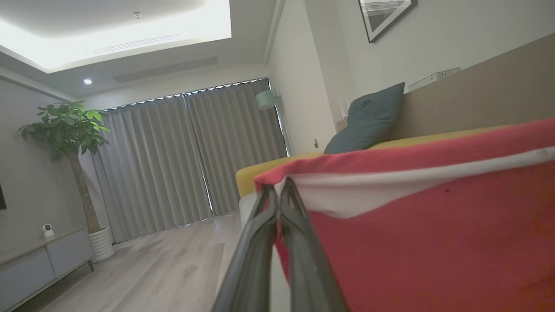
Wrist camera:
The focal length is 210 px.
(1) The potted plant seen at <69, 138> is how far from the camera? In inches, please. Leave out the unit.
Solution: 93.2
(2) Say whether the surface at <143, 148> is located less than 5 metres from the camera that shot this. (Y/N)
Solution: Y.
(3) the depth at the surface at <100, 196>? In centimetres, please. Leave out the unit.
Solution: 311.4
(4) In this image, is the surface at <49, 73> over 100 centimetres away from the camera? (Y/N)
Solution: Y.
